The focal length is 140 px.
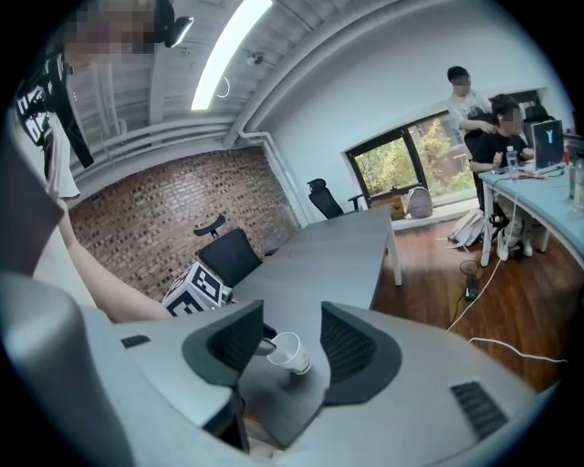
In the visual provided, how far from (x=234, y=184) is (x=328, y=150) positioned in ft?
5.066

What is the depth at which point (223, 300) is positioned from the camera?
0.674 ft

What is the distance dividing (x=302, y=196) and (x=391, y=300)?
1997 mm

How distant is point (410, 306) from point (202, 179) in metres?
2.726

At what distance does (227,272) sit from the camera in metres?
1.198

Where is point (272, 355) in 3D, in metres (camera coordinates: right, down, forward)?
(-0.042, 0.256, 0.228)

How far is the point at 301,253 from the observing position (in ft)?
2.772

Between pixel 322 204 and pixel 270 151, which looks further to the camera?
pixel 270 151

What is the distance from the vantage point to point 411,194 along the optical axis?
4.835 ft

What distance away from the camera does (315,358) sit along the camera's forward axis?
0.249 meters

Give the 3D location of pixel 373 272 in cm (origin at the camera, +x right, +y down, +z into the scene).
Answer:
(27.1, 13.4, 41.3)

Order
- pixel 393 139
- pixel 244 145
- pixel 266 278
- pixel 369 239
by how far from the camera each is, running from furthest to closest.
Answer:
pixel 244 145 → pixel 393 139 → pixel 266 278 → pixel 369 239

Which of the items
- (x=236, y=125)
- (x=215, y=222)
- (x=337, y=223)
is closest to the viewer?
(x=337, y=223)

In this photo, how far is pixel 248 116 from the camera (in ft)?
4.951

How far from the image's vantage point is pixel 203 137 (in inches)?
63.13

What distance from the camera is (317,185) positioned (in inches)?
64.28

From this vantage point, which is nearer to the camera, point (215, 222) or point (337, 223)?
point (337, 223)

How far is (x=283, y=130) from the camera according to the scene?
2078 mm

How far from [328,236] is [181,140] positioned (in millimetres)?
2222

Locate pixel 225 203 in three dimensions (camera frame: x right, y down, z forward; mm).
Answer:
(-983, -419, 1893)

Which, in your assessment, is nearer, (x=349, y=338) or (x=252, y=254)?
(x=349, y=338)

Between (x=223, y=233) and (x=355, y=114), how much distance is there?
2.433 m

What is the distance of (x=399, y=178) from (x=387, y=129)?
722 millimetres
